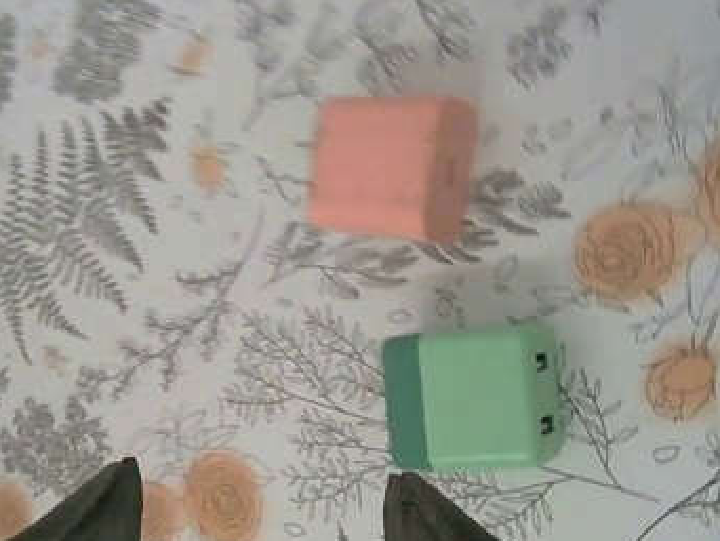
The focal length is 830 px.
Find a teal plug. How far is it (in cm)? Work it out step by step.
Position in the image: (470, 394)
Edge pixels: (388, 407), (556, 393)
Size in the image = sqrt((556 - 388)^2 + (407 - 393)^2) = 169 px
True size: about 4.8 cm
Distance = focal length * true size / size in the image = 830 * 4.8 / 169 = 23.6 cm
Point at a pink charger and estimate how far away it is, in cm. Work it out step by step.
Position in the image: (390, 156)
Edge pixels: (313, 153), (470, 174)
Size in the image = sqrt((470 - 313)^2 + (174 - 153)^2) = 158 px
True size: about 4.8 cm
Distance = focal length * true size / size in the image = 830 * 4.8 / 158 = 25.2 cm
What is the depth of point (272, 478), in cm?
31.3
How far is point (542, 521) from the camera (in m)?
0.251
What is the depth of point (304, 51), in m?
0.291
